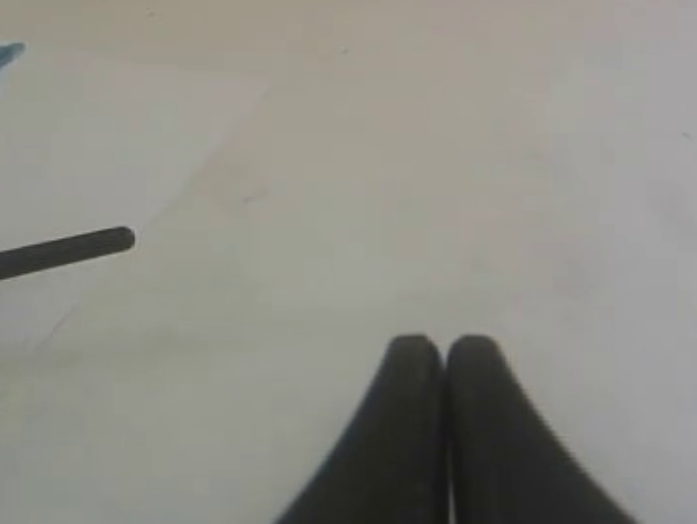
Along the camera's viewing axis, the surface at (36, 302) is 14.9 inches out.
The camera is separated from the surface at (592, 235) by 14.7 inches.
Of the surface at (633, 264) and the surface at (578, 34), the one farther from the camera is the surface at (578, 34).
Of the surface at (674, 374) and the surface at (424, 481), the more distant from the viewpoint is the surface at (674, 374).
